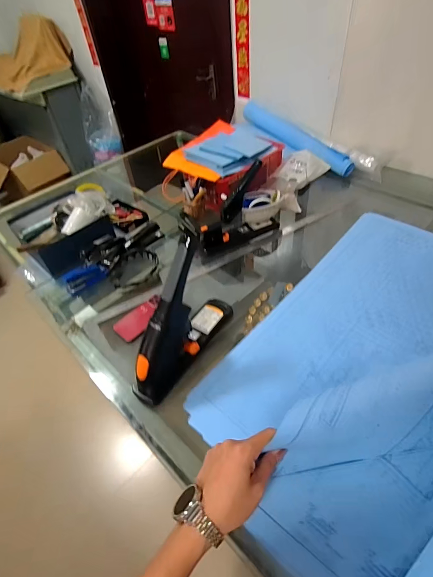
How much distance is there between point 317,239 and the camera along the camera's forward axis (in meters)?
1.82

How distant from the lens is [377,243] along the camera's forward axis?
3.417 feet

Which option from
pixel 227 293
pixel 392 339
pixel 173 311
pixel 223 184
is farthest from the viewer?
pixel 227 293

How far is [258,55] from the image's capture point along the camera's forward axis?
5.166ft

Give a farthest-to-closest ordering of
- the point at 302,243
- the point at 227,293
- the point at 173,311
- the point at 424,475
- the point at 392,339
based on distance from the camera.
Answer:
the point at 227,293 > the point at 302,243 > the point at 392,339 > the point at 173,311 > the point at 424,475

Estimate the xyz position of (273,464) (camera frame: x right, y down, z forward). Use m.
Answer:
(0.069, 0.215, 0.394)

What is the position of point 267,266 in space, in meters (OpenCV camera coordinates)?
(0.343, -0.147, 2.186)

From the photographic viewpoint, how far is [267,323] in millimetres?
846

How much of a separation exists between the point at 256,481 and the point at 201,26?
2678 mm

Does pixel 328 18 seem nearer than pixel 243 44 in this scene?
Yes

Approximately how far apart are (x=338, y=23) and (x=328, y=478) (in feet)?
5.16

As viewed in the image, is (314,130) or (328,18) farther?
(314,130)

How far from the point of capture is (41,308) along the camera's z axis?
1.07m

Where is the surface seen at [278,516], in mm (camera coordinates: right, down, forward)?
(77, 284, 403)

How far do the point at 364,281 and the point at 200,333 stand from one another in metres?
0.50

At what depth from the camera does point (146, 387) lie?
73.6cm

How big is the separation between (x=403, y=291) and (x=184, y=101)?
233.8cm

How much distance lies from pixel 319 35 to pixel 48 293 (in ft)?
4.84

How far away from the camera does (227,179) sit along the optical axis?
1168mm

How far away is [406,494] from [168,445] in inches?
17.21

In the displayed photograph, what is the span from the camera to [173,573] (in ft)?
1.07

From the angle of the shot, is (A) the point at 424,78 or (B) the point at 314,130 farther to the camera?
(B) the point at 314,130

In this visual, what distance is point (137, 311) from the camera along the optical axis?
0.93 metres
